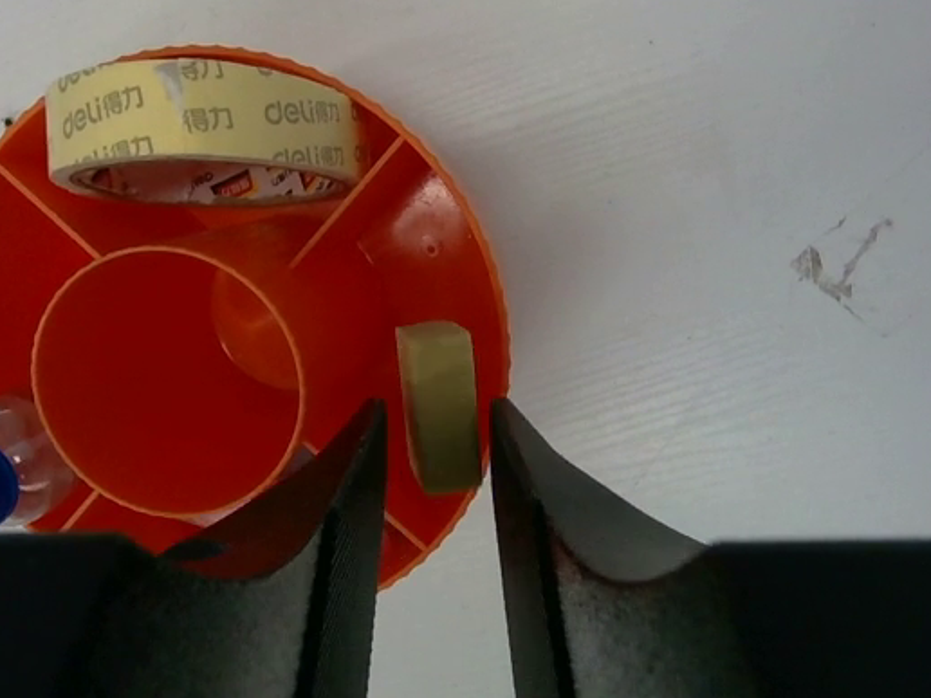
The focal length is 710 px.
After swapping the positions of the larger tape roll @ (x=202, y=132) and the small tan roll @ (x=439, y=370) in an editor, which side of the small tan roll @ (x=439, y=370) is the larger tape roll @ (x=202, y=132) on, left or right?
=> Right.
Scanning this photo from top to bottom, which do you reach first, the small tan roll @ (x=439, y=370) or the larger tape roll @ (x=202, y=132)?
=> The larger tape roll.
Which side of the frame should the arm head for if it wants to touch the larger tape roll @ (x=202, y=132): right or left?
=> Left.
